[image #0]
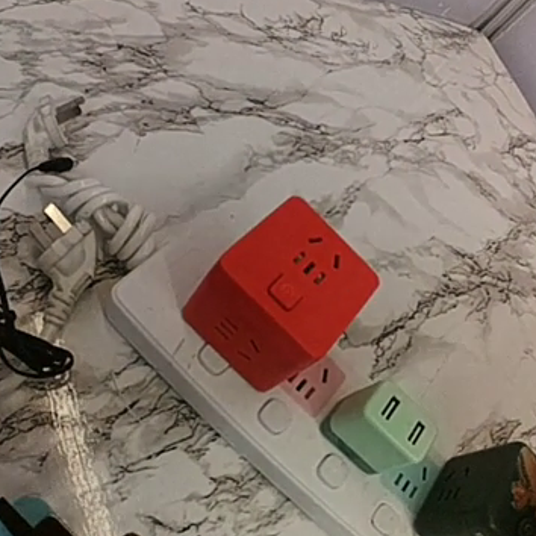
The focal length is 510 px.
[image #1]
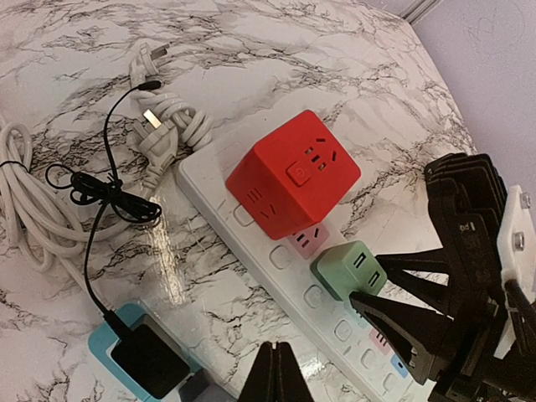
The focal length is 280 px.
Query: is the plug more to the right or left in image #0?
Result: left
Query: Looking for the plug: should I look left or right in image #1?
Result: left
